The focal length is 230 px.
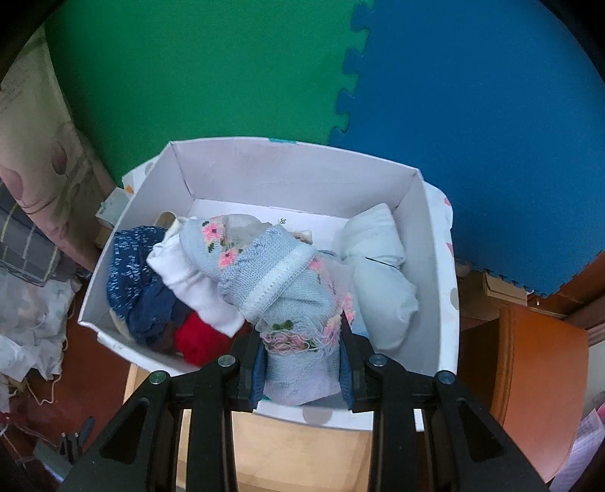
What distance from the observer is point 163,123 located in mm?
404

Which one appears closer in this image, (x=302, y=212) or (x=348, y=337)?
(x=348, y=337)

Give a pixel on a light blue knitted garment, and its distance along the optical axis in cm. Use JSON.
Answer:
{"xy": [295, 298], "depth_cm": 8.9}

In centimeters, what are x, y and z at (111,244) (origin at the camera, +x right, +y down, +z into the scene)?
(-17.7, -1.6, 16.6)

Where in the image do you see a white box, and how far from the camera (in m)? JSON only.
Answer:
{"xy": [298, 167], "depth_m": 0.262}

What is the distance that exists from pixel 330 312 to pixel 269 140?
0.216 meters

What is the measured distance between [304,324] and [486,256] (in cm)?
71.3

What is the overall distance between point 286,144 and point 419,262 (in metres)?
0.186

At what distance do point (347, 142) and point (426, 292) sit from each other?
1.061 feet

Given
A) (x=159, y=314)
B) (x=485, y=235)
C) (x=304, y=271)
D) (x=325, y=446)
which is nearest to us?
(x=304, y=271)

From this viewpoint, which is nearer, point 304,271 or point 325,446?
point 304,271

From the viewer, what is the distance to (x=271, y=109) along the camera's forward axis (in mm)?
363

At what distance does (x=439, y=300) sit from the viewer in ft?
0.525

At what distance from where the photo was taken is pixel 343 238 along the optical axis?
271mm

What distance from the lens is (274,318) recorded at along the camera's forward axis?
8.8cm

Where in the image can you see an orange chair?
(536, 378)

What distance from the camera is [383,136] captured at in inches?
14.11

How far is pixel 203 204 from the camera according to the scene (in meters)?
0.326

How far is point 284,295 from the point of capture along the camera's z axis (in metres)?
0.088

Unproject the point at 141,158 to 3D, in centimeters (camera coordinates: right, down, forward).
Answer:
(-44.2, -28.6, 49.7)
